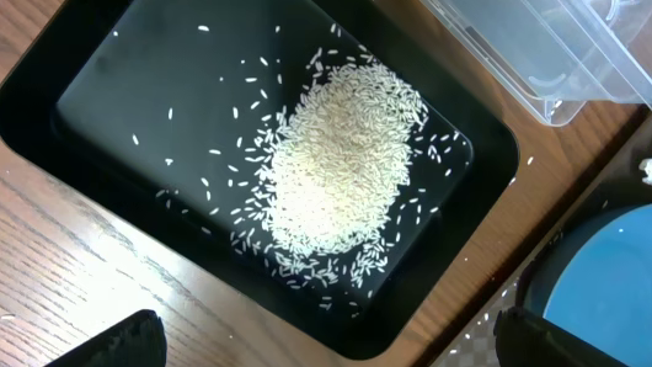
- 3D distance between pixel (545, 269) and pixel (425, 292): 109 mm.
- farther one between pixel (86, 101) and pixel (628, 198): Pixel (628, 198).
- pixel (425, 292) depth estimate: 278 mm.
